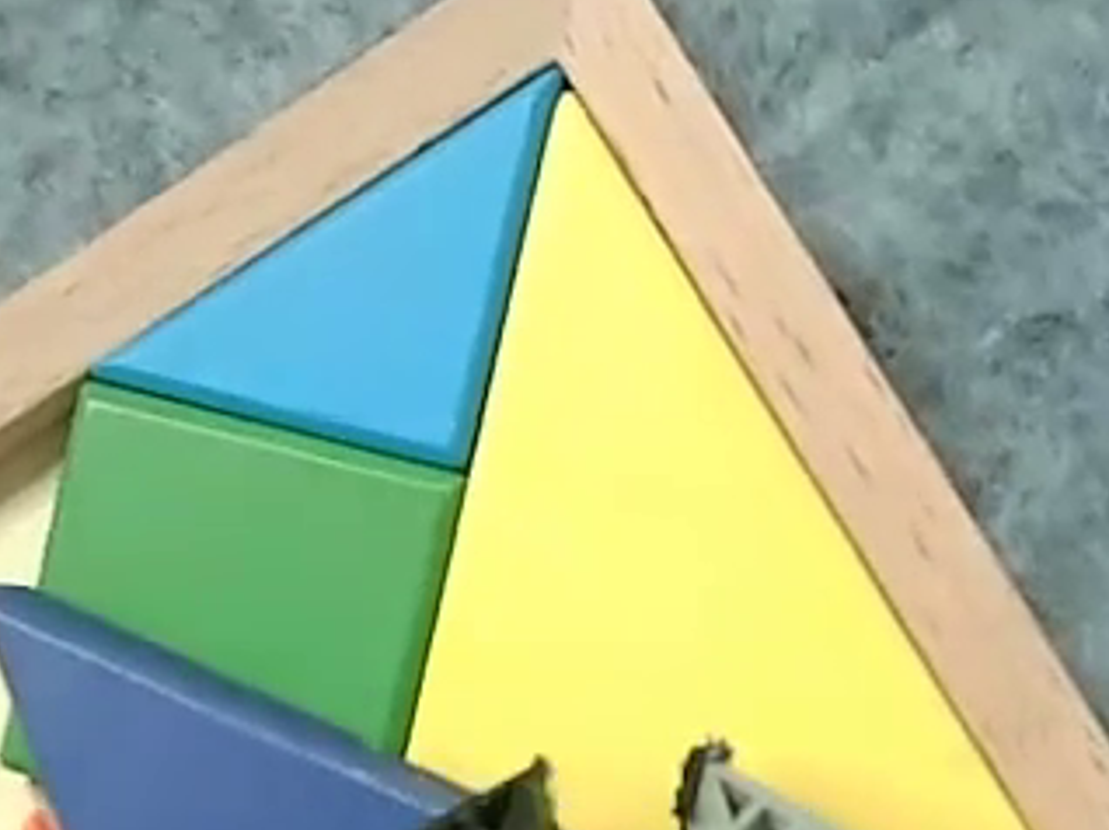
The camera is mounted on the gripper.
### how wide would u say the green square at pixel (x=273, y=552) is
2.1 cm

